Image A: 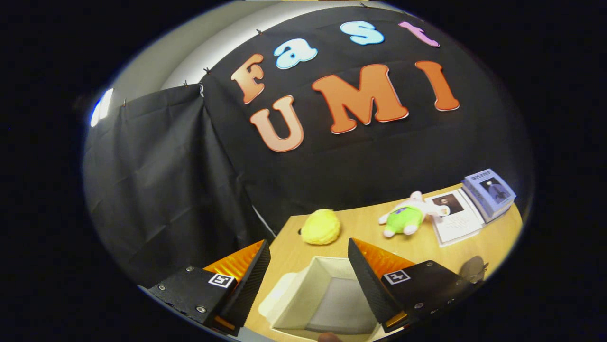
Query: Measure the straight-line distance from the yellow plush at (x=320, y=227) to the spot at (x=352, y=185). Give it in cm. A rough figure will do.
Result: approx. 34 cm
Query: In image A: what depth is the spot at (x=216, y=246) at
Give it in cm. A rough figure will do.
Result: approx. 69 cm
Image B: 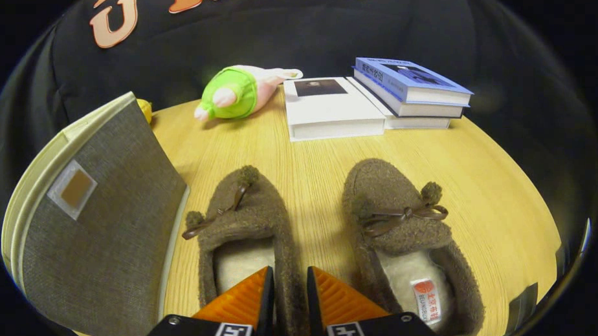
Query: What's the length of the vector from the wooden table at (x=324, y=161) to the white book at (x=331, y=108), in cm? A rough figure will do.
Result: approx. 13 cm
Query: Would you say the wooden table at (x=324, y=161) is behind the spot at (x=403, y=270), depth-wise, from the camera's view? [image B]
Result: yes
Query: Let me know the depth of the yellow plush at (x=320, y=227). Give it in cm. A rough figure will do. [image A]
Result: approx. 52 cm
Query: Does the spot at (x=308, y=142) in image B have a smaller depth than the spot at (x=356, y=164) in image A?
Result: yes
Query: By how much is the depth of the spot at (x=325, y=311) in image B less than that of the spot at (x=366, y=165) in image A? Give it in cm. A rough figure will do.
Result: 61 cm
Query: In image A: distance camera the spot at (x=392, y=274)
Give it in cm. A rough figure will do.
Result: approx. 7 cm
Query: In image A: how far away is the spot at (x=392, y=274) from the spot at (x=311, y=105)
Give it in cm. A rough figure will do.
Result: approx. 73 cm
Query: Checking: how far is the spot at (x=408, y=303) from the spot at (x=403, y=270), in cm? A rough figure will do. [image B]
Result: approx. 3 cm
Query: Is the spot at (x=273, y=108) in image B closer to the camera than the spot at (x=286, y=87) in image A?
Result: yes
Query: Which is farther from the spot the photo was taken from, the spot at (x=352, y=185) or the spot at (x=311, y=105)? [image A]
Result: the spot at (x=352, y=185)
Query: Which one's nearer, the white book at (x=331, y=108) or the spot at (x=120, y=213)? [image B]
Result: the spot at (x=120, y=213)
